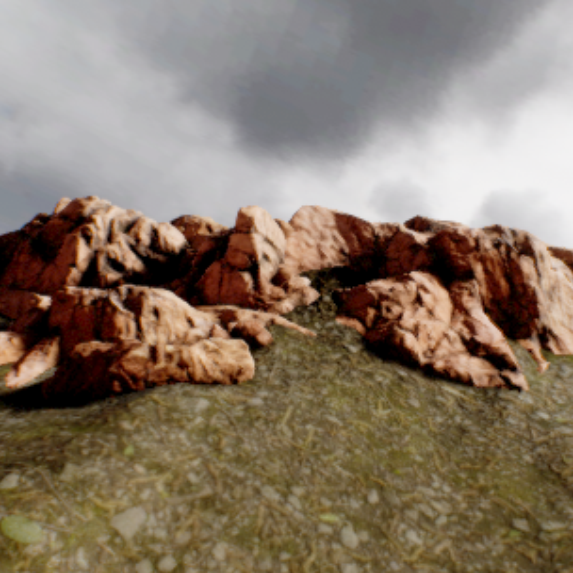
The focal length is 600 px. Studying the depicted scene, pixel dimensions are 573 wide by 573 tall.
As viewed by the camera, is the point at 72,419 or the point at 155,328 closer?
the point at 72,419

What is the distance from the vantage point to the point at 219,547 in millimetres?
24156

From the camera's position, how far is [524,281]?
2036 inches

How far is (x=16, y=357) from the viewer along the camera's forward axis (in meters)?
41.9

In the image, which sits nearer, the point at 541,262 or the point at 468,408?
the point at 468,408

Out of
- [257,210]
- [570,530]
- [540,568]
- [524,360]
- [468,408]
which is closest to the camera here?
[540,568]

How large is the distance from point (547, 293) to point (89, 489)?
144 feet

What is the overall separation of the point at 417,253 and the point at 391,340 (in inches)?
496

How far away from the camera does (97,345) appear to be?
120 ft

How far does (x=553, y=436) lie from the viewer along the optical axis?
36842mm

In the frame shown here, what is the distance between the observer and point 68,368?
116 feet

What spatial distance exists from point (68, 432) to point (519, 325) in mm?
37789

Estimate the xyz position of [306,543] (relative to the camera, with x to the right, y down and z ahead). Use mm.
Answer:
(984, 10530, 25223)

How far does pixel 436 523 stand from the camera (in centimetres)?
2780

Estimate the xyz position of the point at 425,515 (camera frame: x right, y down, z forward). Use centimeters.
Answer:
(666, 1078, 2818)

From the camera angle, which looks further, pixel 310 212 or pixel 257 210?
pixel 310 212

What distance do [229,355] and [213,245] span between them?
63.3 ft

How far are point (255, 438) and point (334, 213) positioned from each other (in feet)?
109

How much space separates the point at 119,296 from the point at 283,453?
63.4 ft

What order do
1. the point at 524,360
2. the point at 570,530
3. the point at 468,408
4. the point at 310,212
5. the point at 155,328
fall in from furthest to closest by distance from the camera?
the point at 310,212 → the point at 524,360 → the point at 155,328 → the point at 468,408 → the point at 570,530

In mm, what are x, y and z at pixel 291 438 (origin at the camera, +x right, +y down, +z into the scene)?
(457, 7867, 31828)

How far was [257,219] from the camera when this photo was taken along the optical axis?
52445 mm

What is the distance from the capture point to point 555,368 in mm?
48086
